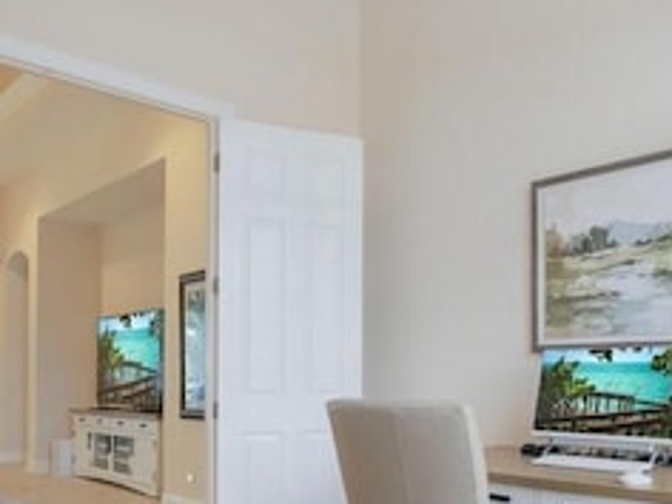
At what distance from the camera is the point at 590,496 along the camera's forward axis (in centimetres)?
186

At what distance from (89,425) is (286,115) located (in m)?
4.71

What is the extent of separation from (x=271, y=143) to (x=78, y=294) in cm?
536

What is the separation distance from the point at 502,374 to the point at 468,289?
1.60ft

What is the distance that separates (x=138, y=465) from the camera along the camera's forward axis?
20.9ft

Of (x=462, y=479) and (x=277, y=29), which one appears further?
(x=277, y=29)

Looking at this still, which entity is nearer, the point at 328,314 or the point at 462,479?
the point at 462,479

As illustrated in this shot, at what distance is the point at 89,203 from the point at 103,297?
147 cm

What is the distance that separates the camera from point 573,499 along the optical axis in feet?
6.29

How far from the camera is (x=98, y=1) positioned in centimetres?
353

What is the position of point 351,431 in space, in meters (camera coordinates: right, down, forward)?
(0.06, 0.53, 1.91)

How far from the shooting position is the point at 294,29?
4.17 meters

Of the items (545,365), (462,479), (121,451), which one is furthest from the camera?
(121,451)

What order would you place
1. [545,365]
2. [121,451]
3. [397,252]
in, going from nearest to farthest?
1. [545,365]
2. [397,252]
3. [121,451]

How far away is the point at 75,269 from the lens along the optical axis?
27.5 feet

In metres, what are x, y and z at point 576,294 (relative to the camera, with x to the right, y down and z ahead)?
(1.06, 0.20, 2.81)

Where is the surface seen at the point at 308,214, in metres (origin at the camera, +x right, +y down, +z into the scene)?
(-0.10, -0.16, 3.75)

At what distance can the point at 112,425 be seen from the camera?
22.6 feet

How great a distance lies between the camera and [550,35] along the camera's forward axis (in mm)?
3181

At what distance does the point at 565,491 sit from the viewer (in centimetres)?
193

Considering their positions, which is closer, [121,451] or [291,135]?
[291,135]

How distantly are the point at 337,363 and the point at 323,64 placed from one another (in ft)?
5.82

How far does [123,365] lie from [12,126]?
2431mm
